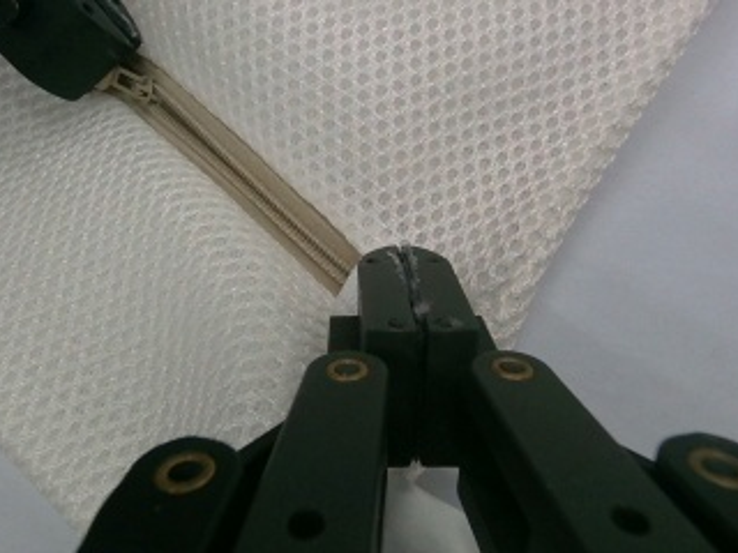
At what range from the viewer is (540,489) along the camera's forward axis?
5.0 cm

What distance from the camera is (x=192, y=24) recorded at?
0.408 feet

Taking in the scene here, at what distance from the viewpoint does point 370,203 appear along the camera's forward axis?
0.347 ft

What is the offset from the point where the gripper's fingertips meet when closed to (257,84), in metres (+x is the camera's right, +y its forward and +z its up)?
(-0.037, 0.010, 0.054)

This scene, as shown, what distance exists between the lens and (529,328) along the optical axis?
3.98 inches

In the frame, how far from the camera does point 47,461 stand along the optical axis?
0.303ft

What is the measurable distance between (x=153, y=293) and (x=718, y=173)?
0.437ft

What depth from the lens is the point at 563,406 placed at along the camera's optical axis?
2.39 inches

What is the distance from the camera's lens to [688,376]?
103 mm

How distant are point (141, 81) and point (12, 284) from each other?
2.30 inches

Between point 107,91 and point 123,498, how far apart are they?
11.5 cm

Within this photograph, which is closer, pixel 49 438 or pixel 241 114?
pixel 49 438

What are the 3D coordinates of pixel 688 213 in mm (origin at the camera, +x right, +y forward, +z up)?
(75, 117, 15)

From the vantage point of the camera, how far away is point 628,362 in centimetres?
10.5

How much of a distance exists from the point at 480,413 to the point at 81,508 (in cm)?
7.7

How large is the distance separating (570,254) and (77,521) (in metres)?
0.115

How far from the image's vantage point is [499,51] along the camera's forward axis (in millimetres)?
118

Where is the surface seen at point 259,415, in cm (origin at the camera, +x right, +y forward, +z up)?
(-2.0, 9.1, -2.5)

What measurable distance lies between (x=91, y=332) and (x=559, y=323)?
9.8cm

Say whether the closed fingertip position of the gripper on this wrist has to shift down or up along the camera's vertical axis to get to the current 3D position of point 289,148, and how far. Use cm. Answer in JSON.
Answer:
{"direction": "up", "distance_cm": 3.5}

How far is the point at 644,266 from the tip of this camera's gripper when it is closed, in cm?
5.4

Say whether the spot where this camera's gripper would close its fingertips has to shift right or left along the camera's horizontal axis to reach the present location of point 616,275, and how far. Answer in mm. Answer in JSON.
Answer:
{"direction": "right", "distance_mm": 47}

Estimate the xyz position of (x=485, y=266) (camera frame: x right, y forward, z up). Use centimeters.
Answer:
(2.3, 9.9, 0.2)

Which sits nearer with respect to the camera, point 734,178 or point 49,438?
point 49,438
